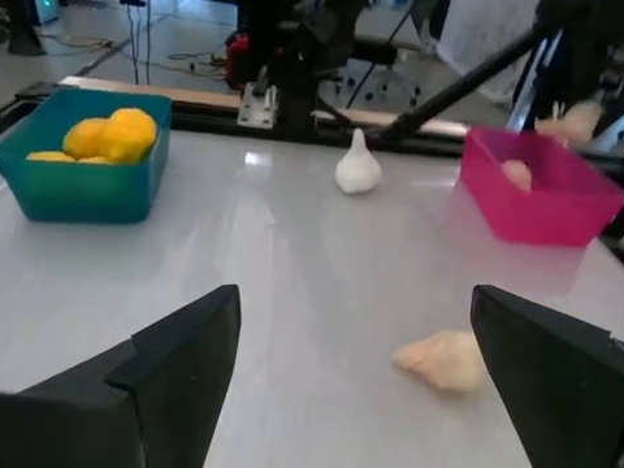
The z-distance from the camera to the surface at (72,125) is 49 cm.
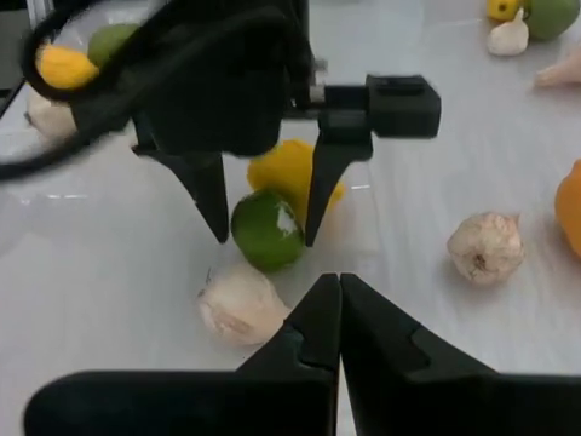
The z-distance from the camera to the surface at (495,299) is 23 cm.
